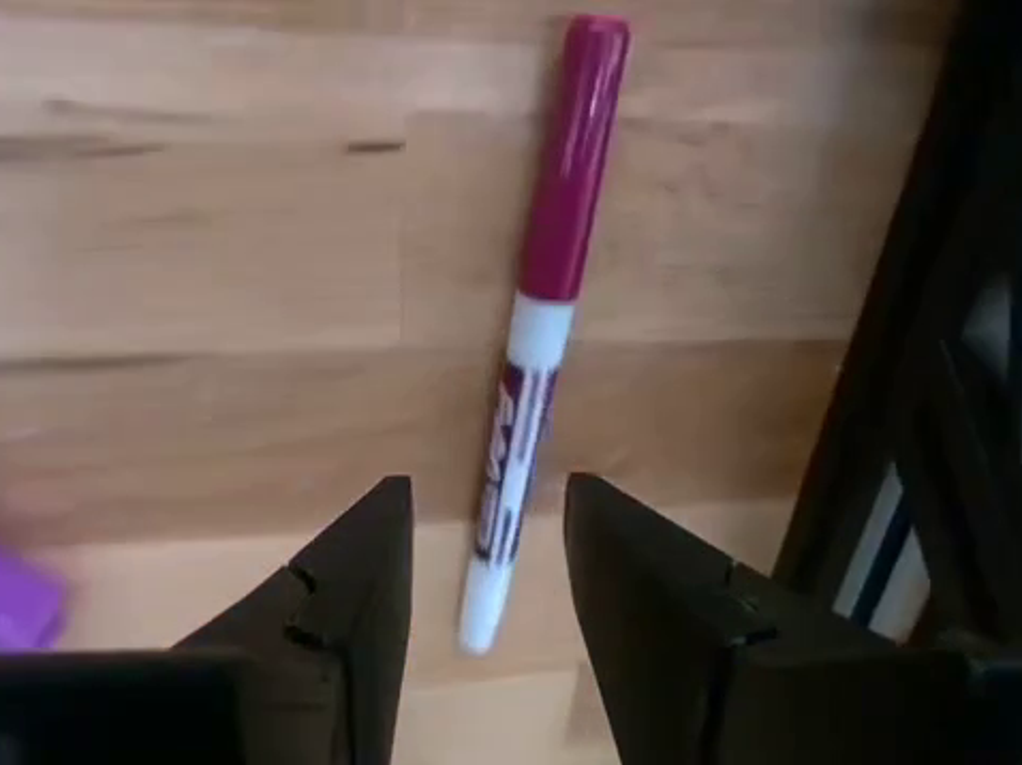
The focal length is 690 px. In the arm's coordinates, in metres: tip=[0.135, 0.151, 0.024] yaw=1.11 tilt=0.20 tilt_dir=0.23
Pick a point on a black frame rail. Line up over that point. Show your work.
Black frame rail: pixel (931, 319)
Where the gripper would land: (455, 374)
Offset right in the picture ≈ 0.092 m
Offset up in the picture ≈ 0.014 m
Picture right, in the arm's axes = (cos(yaw), sin(yaw)) = (cos(1.11), sin(1.11)) = (0.445, 0.896)
Picture up, in the arm's axes = (-sin(yaw), cos(yaw)) = (-0.896, 0.445)
Move = offset right · picture right + offset up · picture up = 0.092 · (0.445, 0.896) + 0.014 · (-0.896, 0.445) = (0.028, 0.089) m
New position = tip + move = (0.135, 0.151) + (0.028, 0.089) = (0.163, 0.240) m
Distance to move = √(0.028² + 0.089²) = 0.093 m
Lined up to begin with (within 0.02 m)? 0.093 ≥ 0.02, so no
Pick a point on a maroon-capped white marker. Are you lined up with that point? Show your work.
Maroon-capped white marker: pixel (529, 362)
Where the gripper would land: (455, 374)
Offset right in the picture ≈ 0.013 m
Offset up in the picture ≈ 0.007 m
Picture right, in the arm's axes = (cos(yaw), sin(yaw)) = (cos(1.11), sin(1.11)) = (0.445, 0.896)
Picture up, in the arm's axes = (-sin(yaw), cos(yaw)) = (-0.896, 0.445)
Move = offset right · picture right + offset up · picture up = 0.013 · (0.445, 0.896) + 0.007 · (-0.896, 0.445) = (0.000, 0.015) m
New position = tip + move = (0.135, 0.151) + (0.000, 0.015) = (0.135, 0.166) m
Distance to move = √(0.000² + 0.015²) = 0.015 m
Lined up (within 0.02 m)? 0.015 < 0.02, so yes
